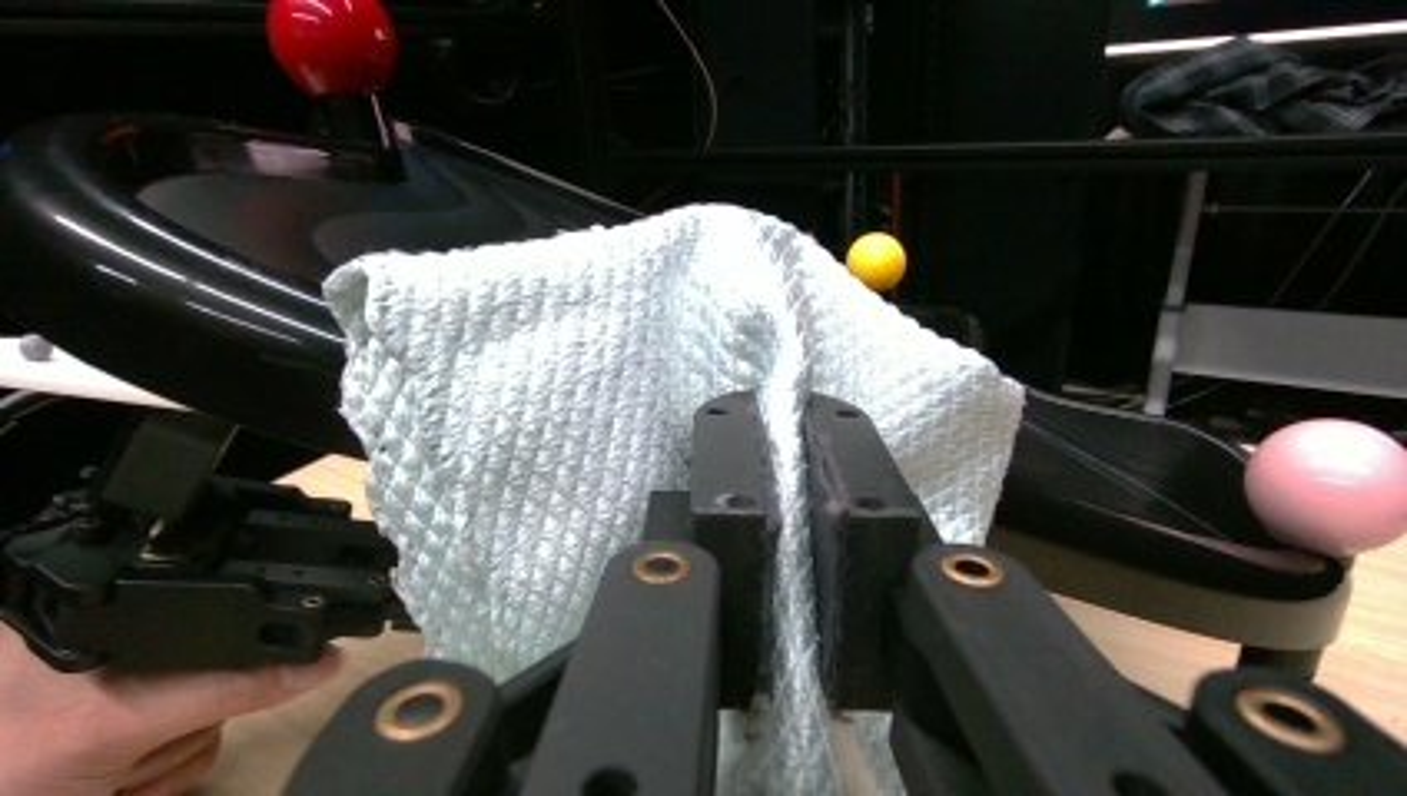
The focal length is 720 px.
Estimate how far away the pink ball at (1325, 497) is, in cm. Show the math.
Physical size ≈ 3.0 cm
Edges: (1325, 419), (1325, 552)
Apparent size = 552 − 419 = 133 px
Distance from the camera = focal length × physical size ÷ apparent size = 720 × 3.0 ÷ 133 = 16.2 cm
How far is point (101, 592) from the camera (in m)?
0.195
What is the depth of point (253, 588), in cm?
20.8
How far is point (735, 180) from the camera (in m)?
1.321
